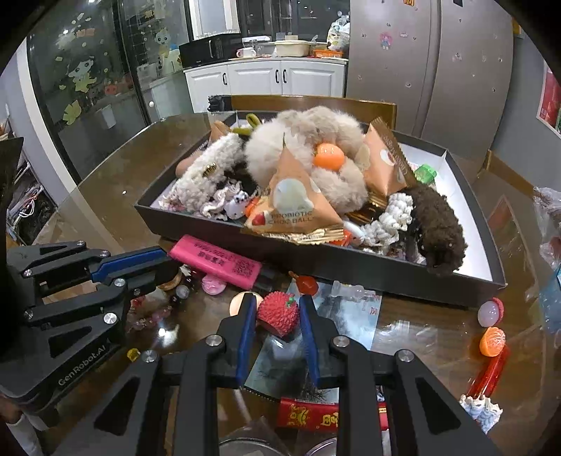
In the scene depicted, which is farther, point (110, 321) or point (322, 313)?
point (322, 313)

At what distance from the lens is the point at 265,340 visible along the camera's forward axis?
132mm

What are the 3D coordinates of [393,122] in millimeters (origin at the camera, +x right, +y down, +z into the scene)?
(251, -256, 360)

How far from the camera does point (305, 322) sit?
3.67 inches

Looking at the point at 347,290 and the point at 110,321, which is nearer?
the point at 110,321

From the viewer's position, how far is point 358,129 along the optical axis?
0.139 meters

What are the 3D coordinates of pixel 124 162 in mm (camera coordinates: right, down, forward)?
(-284, -149, 310)

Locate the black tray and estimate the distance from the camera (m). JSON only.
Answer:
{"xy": [351, 261], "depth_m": 0.122}

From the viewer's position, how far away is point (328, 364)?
0.068 meters

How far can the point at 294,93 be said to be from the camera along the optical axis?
1283 mm

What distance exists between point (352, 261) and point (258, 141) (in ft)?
0.323

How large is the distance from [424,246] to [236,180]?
14.6cm

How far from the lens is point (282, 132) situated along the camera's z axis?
0.422 ft

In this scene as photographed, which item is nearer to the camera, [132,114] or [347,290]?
[347,290]

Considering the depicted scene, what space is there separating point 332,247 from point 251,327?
6.1 cm

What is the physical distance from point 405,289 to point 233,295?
0.123 meters

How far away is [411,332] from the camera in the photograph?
12.3cm

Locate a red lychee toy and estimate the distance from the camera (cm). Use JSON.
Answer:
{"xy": [279, 312], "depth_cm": 10.7}

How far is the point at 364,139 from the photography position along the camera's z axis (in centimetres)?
13.1
